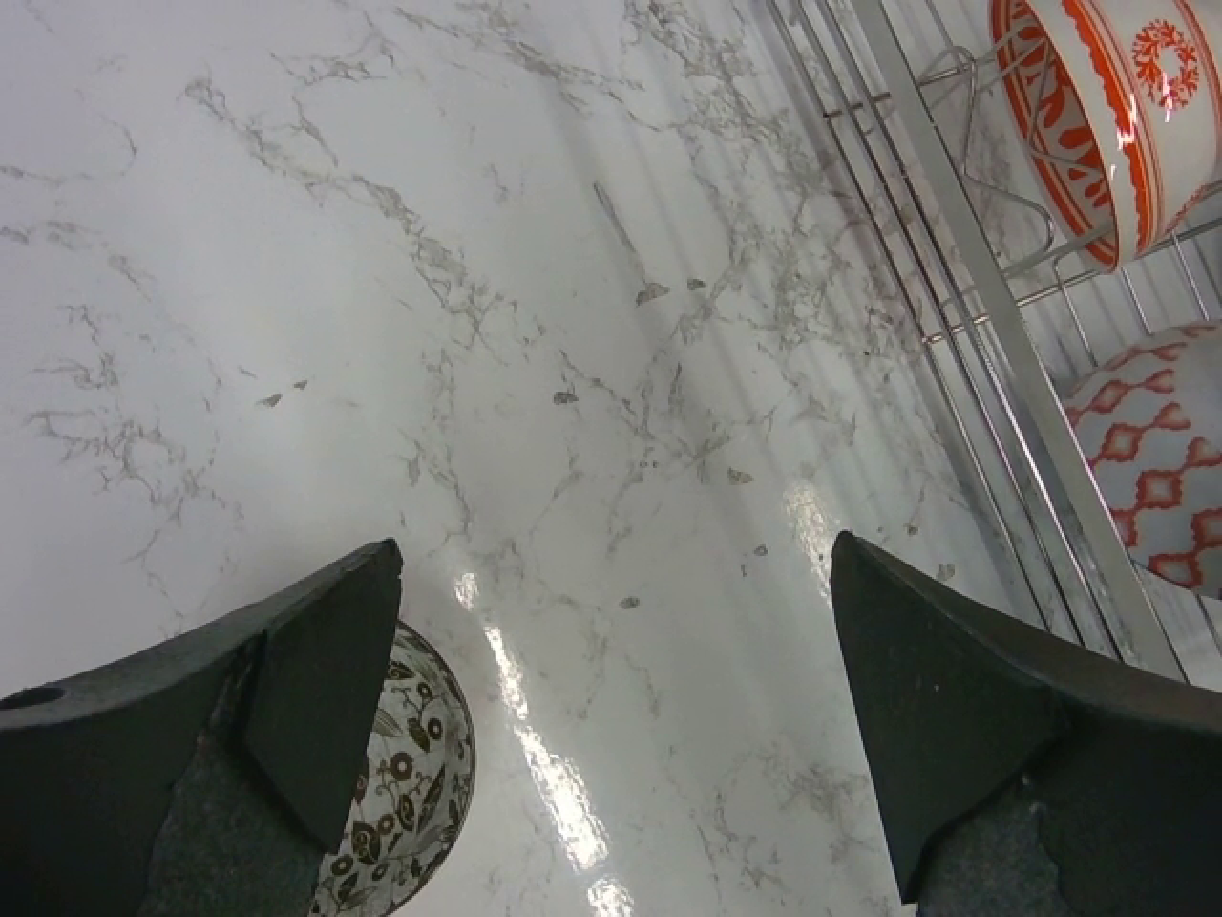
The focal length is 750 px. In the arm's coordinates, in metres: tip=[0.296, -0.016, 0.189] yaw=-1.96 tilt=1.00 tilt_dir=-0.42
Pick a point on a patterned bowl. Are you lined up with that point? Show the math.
Patterned bowl: at (1142, 411)
Going straight down, the gripper lands at: (600, 554)
Error right in the image ≈ 0.196 m
Error up in the image ≈ 0.050 m
Image right, in the arm's axes = (cos(yaw), sin(yaw)) = (cos(-1.96), sin(-1.96)) = (-0.379, -0.925)
Image up, in the arm's axes = (-sin(yaw), cos(yaw)) = (0.925, -0.379)
Move = error right * image right + error up * image up = 0.196 * (-0.379, -0.925) + 0.050 * (0.925, -0.379) = (-0.028, -0.200) m
New position = tip + move = (0.296, -0.016) + (-0.028, -0.200) = (0.268, -0.216) m
Length of the move = sqrt((-0.028)^2 + (-0.200)^2) = 0.202 m
Lined up (within 0.02 m)? 0.202 >= 0.02, so no
